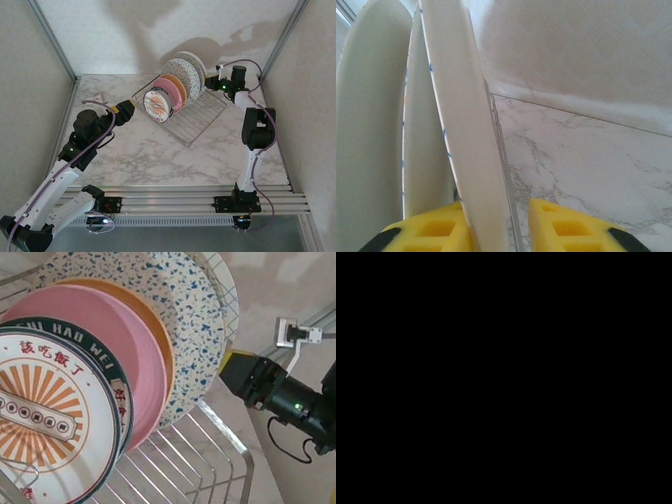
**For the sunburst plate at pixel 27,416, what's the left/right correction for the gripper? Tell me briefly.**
Probably 11.7 cm to the left.

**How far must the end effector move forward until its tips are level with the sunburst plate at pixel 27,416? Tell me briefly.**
22.6 cm in the pointing direction.

